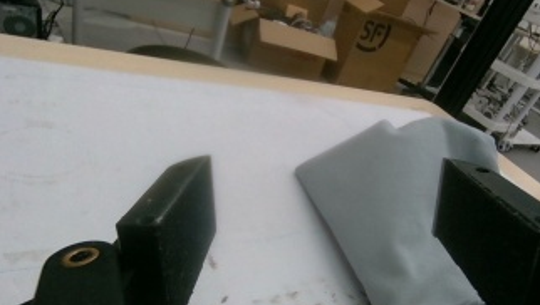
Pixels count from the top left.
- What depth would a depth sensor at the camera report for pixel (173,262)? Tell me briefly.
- About 0.08 metres from the camera.
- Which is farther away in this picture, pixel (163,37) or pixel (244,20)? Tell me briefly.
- Farther: pixel (244,20)
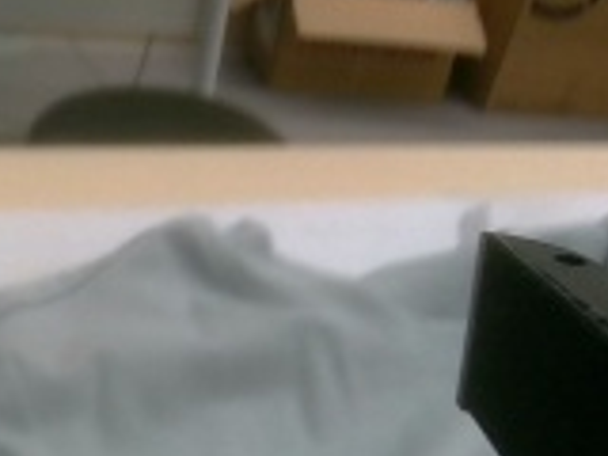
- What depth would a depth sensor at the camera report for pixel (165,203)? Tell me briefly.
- About 0.33 metres from the camera.
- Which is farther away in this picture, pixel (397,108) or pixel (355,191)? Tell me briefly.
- Farther: pixel (397,108)
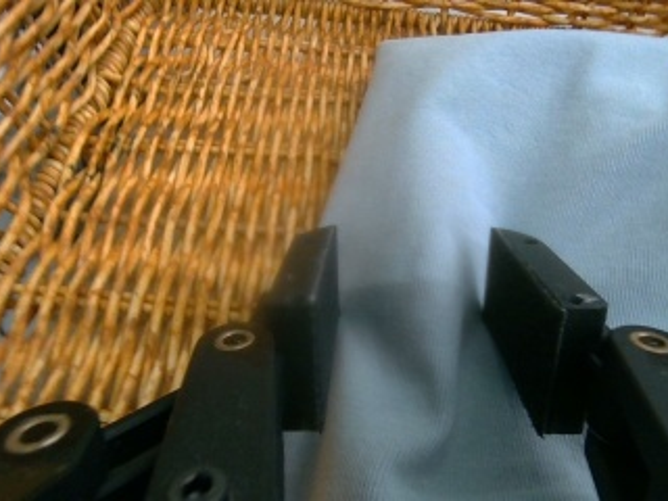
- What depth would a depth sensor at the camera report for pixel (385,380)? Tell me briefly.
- About 0.09 metres from the camera.
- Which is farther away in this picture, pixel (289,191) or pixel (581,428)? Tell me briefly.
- Farther: pixel (289,191)
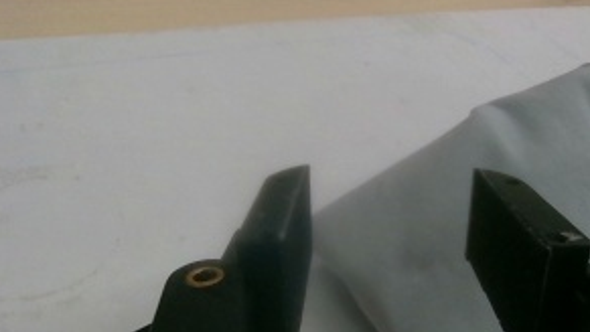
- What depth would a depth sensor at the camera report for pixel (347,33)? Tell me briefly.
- About 0.28 metres from the camera.
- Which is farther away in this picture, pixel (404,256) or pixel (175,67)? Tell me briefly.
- Farther: pixel (175,67)
